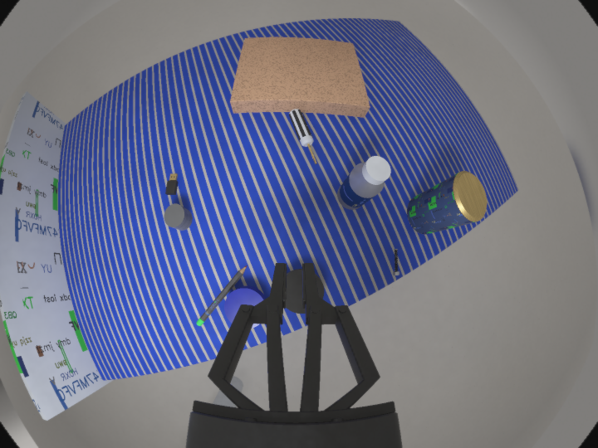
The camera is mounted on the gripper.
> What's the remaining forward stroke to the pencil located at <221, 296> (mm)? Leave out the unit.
63
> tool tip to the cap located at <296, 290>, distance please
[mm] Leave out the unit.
135
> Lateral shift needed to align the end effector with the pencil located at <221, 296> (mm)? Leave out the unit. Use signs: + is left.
103
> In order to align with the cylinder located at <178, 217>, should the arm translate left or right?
left
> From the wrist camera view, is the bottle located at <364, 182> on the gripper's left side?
Nope
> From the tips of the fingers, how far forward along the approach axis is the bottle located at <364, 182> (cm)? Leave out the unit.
11.9
